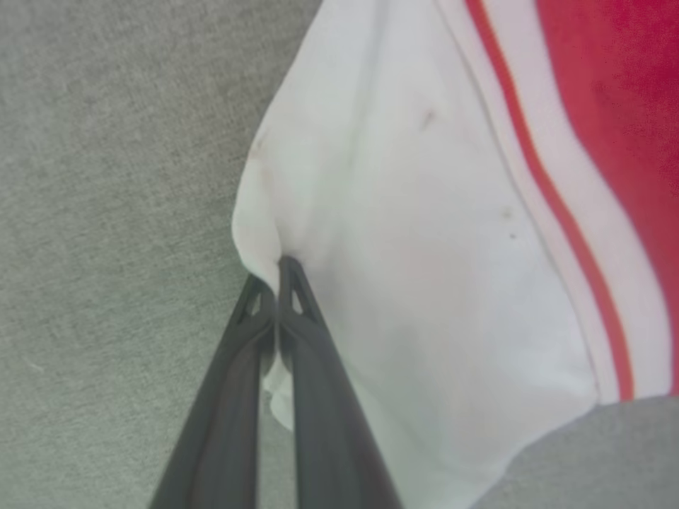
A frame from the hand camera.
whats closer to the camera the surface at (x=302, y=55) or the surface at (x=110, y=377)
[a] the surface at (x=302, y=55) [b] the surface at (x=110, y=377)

[a] the surface at (x=302, y=55)

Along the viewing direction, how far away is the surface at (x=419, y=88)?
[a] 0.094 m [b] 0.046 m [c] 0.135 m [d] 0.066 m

[a] 0.094 m

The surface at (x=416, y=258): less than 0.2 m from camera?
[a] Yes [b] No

[a] Yes

